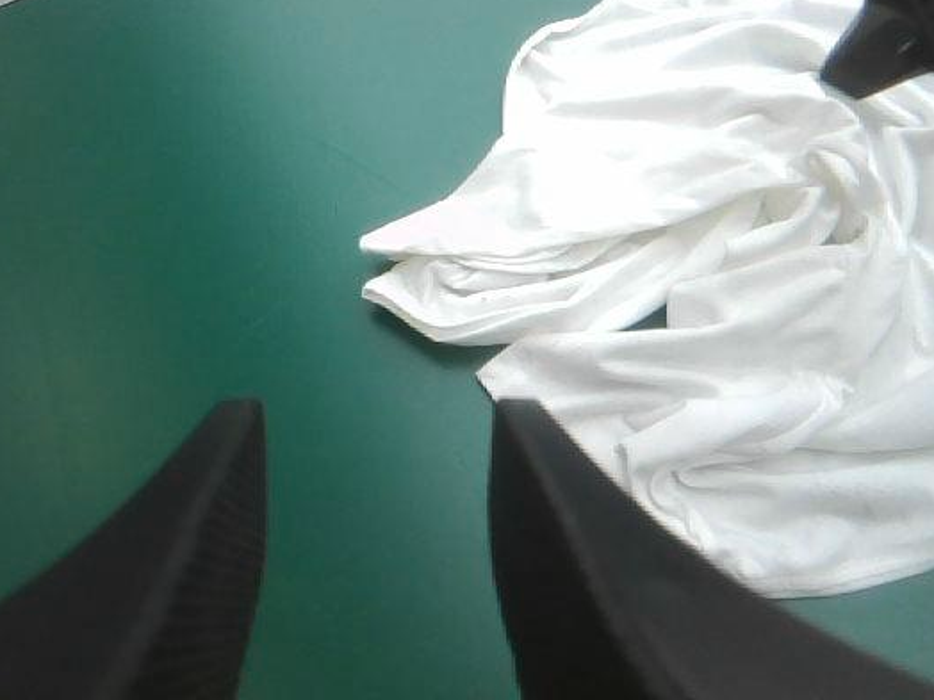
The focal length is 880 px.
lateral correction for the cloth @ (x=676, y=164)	right
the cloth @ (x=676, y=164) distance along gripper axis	395 millimetres
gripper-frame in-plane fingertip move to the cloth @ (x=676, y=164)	right by 179 millimetres, down by 76 millimetres
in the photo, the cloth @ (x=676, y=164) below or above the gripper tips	above
